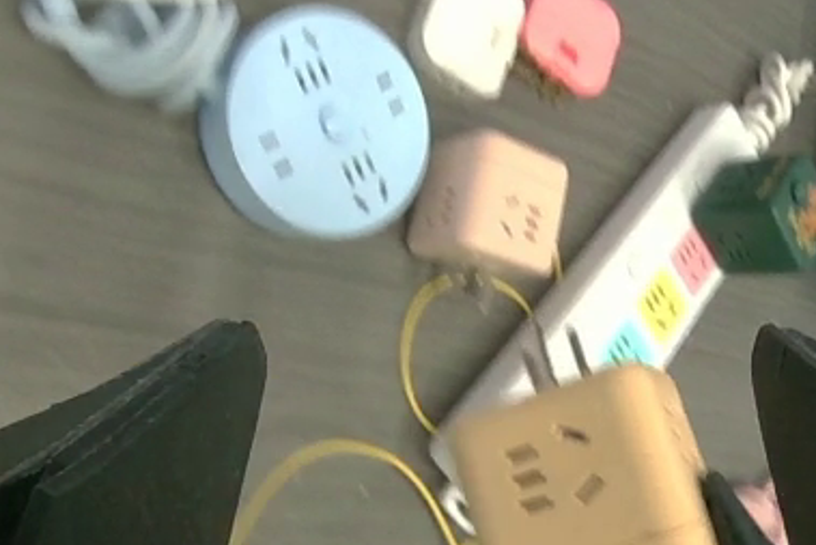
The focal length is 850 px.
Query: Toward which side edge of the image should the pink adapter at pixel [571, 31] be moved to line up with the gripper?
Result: left
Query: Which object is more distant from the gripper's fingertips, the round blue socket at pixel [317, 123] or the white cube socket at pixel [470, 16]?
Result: white cube socket
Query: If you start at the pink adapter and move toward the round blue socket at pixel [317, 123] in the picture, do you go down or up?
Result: down
